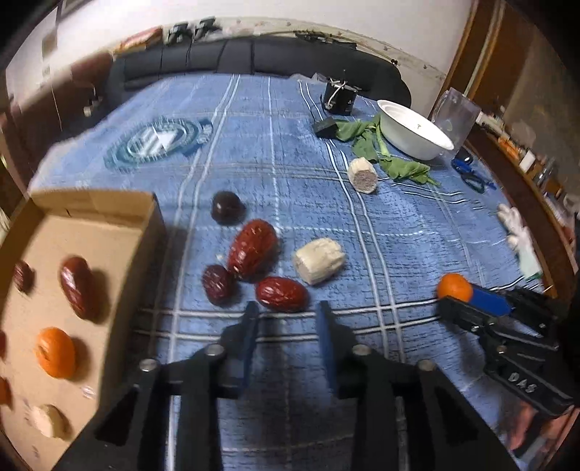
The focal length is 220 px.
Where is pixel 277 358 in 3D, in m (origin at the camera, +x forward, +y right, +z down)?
(0.123, -0.005, 0.065)

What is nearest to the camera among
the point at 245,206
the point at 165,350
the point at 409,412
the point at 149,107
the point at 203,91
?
the point at 409,412

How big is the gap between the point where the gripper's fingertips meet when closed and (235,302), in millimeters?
34

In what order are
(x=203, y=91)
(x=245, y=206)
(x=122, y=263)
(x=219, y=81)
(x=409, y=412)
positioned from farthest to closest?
(x=219, y=81), (x=203, y=91), (x=245, y=206), (x=122, y=263), (x=409, y=412)

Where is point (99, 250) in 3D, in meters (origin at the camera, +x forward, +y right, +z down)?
(0.134, -0.152, 0.001)

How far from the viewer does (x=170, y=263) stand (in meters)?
0.145

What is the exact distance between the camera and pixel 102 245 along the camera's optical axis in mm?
137

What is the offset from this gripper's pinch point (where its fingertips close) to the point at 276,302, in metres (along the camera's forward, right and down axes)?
(0.000, -0.006, -0.003)

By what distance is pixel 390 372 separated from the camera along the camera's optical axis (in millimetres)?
65

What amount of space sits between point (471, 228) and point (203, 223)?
323 millimetres

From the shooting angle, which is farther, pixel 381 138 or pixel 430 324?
pixel 381 138

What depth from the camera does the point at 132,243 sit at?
145 millimetres

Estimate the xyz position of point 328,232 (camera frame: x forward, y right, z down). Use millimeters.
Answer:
(180, 35, -14)

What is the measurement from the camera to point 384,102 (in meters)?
0.299

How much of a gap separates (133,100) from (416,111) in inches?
60.62

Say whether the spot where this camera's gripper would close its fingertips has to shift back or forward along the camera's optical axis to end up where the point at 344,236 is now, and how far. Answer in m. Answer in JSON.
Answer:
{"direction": "forward", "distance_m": 0.050}

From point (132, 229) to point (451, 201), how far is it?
381 millimetres

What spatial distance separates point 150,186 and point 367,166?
21.3cm

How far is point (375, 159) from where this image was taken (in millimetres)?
253

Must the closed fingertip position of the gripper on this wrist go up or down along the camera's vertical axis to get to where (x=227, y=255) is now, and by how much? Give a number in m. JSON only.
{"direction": "up", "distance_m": 0.031}

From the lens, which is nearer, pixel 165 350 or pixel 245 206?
pixel 165 350

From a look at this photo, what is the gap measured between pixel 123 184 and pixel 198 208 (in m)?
0.100

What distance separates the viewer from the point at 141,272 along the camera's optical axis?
0.120 metres

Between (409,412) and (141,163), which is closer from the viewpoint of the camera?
(409,412)

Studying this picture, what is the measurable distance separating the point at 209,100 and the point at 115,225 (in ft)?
0.950

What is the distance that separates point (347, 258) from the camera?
0.169 metres

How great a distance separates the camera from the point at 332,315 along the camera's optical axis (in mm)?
104
